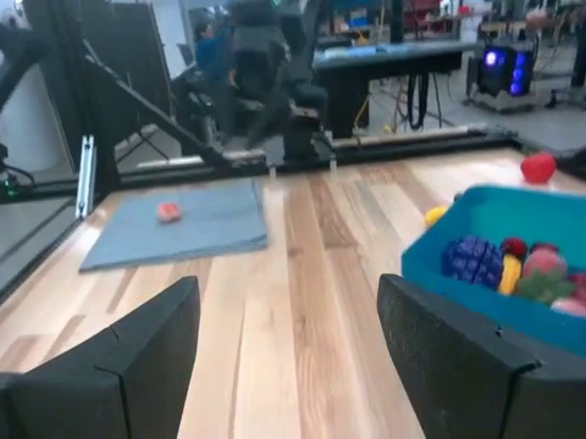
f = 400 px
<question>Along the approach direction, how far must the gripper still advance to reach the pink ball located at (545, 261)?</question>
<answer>Around 7.8 inches.</answer>
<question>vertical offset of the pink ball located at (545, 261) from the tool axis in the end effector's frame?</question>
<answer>Down by 3.6 inches.</answer>
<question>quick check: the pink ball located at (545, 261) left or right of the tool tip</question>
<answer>Right.</answer>
